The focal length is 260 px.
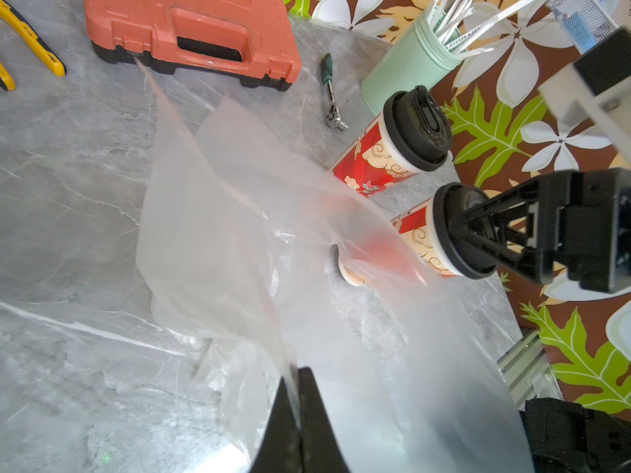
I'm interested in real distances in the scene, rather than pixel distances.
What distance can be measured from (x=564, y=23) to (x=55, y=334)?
0.79 meters

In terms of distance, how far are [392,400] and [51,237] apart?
439mm

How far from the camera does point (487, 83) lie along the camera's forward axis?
0.65 metres

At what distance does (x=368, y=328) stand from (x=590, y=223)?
286 millimetres

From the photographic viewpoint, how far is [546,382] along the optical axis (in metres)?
0.61

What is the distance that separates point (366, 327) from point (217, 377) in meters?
0.22

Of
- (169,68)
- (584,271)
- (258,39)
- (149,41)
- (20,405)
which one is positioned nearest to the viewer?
(584,271)

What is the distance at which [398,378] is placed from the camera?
1.312 feet

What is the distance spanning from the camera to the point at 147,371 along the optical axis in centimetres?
24.6

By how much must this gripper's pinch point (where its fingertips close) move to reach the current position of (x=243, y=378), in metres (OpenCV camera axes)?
(-0.071, 0.095, 0.188)

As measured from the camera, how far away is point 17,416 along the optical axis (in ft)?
0.63

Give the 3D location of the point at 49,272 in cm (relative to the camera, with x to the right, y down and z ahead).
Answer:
(-24.4, 3.1, 22.5)

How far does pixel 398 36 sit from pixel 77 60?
0.71 m

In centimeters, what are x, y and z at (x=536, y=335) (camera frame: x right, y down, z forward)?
(49.8, 21.0, 64.4)

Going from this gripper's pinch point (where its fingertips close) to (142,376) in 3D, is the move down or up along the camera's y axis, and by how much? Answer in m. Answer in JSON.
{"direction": "down", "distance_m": 0.076}

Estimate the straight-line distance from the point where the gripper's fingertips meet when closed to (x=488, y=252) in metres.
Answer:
0.19

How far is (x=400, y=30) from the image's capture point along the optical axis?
0.69 m

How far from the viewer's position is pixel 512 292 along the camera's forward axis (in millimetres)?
677

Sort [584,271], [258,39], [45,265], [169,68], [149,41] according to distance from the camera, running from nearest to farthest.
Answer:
[584,271] < [45,265] < [149,41] < [169,68] < [258,39]

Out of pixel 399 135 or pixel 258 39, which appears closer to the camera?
pixel 399 135

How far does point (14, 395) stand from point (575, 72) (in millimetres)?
467

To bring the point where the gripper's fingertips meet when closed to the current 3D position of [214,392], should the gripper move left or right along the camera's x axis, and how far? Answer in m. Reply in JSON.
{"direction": "left", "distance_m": 0.099}

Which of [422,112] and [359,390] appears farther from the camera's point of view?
[359,390]

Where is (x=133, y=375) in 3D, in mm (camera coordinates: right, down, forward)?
(-172, 123, 239)

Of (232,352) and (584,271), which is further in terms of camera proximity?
(232,352)

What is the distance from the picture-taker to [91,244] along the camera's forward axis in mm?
247

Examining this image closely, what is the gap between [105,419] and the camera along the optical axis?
22.0 cm
